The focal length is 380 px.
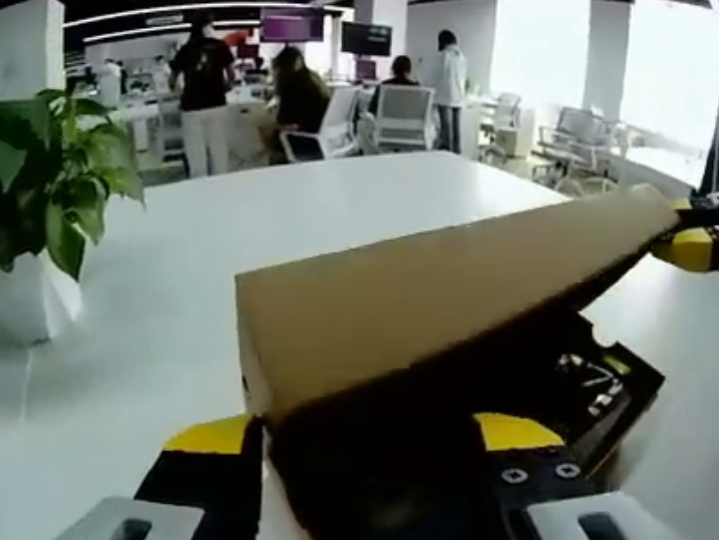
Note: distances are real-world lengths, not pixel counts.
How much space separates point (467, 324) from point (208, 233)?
62.2cm

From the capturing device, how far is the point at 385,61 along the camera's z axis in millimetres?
3836

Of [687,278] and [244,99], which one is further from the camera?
[244,99]

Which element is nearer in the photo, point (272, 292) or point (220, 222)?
point (272, 292)

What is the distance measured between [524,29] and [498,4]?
0.70 metres

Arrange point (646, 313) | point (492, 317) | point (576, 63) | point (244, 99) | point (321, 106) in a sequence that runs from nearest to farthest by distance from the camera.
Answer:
point (492, 317) < point (646, 313) < point (321, 106) < point (244, 99) < point (576, 63)

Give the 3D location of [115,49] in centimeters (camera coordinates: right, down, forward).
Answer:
(-422.0, -370.3, 462.4)

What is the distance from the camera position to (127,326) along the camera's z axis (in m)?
0.41

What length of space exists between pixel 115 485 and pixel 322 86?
9.110ft

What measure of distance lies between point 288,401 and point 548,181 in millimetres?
4188

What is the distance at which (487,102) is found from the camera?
427.9 cm

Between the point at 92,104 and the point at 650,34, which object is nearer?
the point at 92,104

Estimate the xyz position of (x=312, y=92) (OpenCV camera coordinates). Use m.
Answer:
(-0.349, -1.288, 2.516)

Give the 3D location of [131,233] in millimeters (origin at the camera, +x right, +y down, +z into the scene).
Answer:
(-440, -65, 630)

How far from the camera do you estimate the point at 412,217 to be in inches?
28.56

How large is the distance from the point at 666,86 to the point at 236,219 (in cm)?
517.3

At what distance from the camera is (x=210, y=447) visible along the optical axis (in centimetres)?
8.8

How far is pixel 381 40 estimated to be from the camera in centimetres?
355.9

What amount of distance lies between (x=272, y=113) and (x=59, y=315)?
9.094 feet

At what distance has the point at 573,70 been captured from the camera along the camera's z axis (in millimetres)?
4050

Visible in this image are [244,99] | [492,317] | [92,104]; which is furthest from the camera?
[244,99]

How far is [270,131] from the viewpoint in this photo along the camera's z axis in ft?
9.35

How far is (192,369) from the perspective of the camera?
0.36 metres
